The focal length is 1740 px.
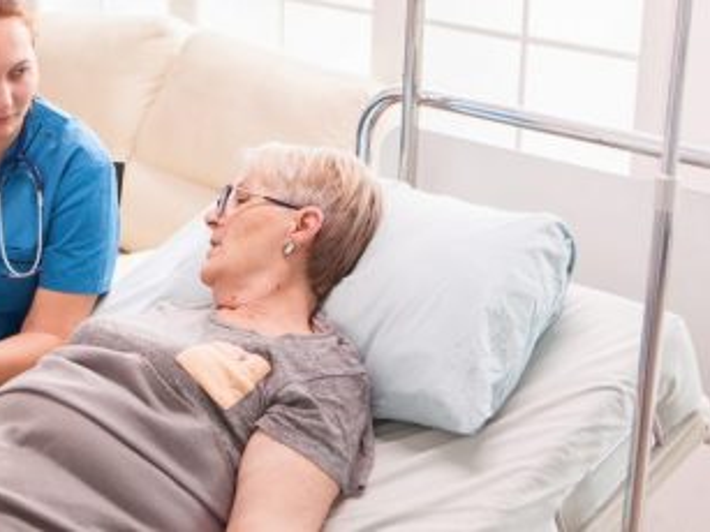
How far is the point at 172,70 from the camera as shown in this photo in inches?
148

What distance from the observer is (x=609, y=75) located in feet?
10.3

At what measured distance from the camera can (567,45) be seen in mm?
3207

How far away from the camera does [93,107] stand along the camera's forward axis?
3.86 meters

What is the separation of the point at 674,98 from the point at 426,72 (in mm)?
1900

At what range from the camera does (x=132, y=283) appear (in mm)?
2482

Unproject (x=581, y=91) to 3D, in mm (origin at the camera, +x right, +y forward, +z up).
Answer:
(411, 3205, 318)

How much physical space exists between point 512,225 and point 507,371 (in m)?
0.20

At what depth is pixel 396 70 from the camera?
11.7ft

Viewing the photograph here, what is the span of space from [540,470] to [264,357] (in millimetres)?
347

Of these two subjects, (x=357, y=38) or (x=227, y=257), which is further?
(x=357, y=38)

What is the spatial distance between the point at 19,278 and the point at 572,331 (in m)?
0.76

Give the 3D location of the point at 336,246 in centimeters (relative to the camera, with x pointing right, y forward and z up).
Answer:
(-2, 221, 2)

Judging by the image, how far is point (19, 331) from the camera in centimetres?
245

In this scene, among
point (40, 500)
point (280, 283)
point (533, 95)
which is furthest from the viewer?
point (533, 95)

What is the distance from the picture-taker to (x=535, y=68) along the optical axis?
3.30 meters

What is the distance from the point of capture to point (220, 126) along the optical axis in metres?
3.54

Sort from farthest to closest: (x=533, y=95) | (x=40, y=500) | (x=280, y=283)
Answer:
(x=533, y=95) → (x=280, y=283) → (x=40, y=500)

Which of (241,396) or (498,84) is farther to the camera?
(498,84)

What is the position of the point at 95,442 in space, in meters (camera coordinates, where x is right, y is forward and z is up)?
(-0.29, 1.91, -0.20)

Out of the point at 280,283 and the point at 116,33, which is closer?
the point at 280,283

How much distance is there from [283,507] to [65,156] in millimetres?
704

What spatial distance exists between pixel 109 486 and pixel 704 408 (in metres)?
0.76
